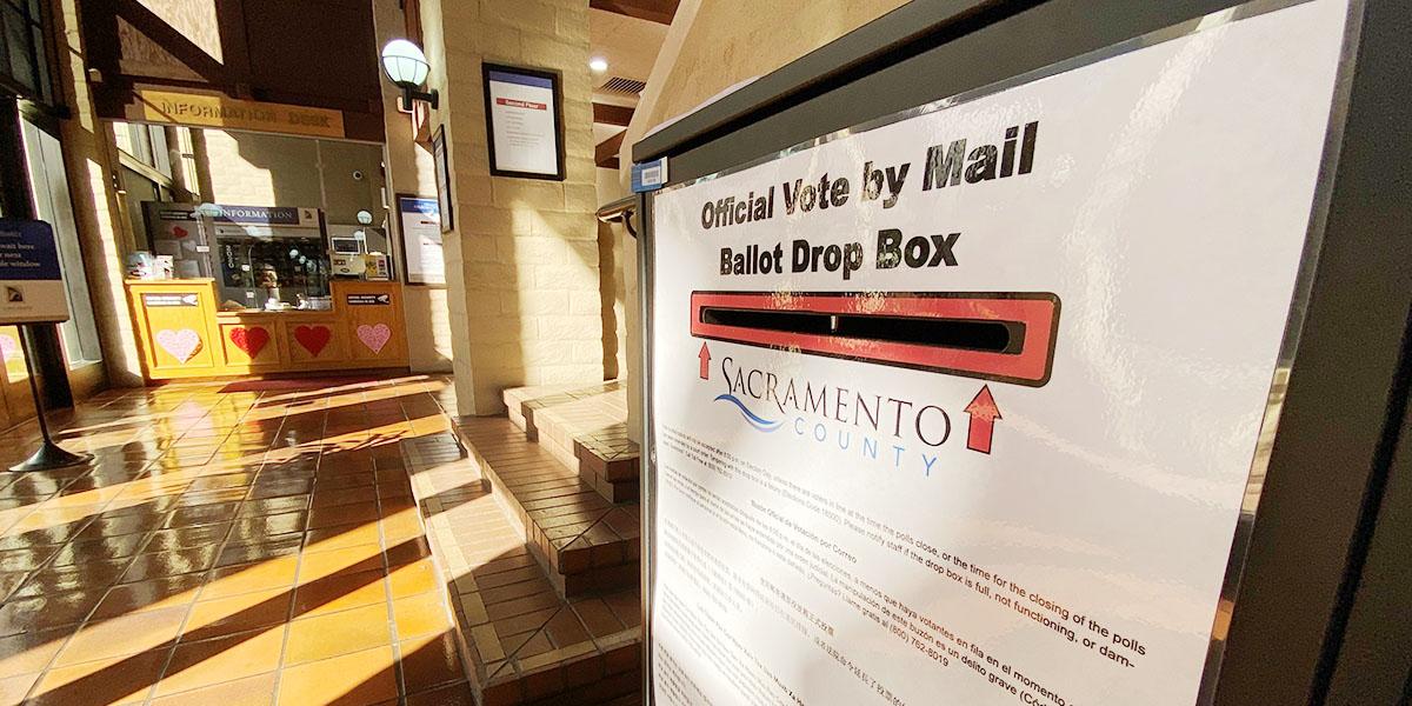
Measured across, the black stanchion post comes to 0.30 m.
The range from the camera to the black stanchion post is 3.57 m.
